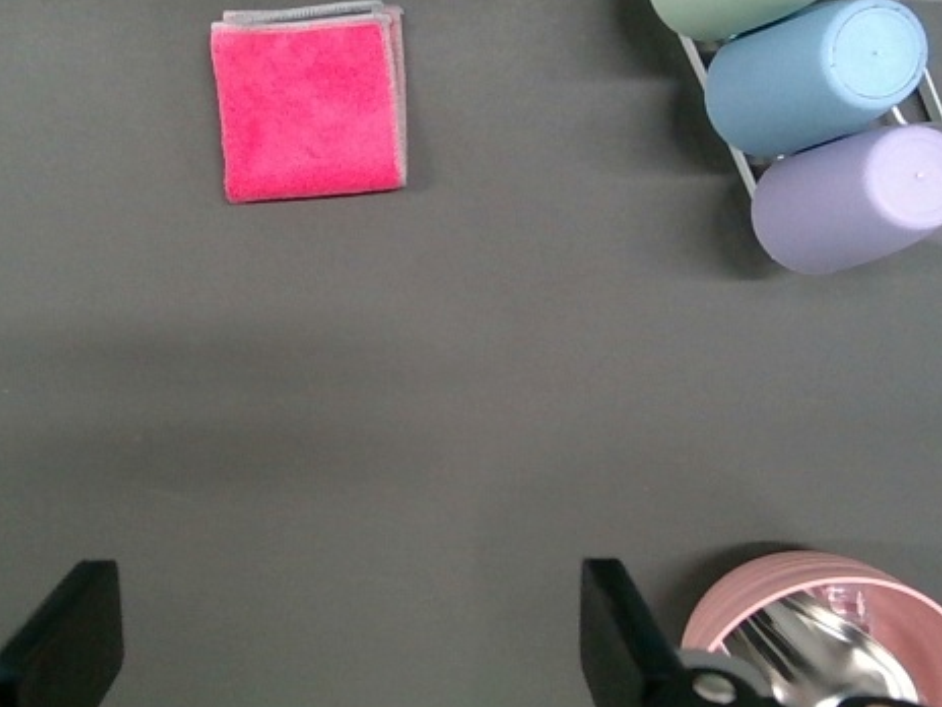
<question>The pink cloth — how wide is it in reality, in mm?</question>
<answer>120 mm.</answer>
